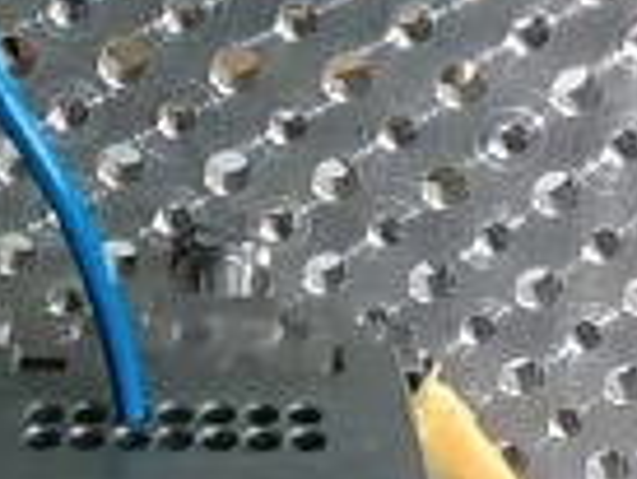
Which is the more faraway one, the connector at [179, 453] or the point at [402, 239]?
point at [402, 239]
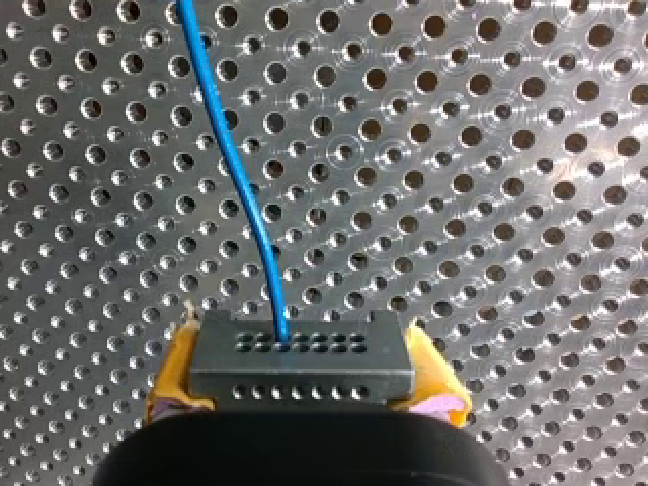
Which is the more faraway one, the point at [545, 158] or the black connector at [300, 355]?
point at [545, 158]
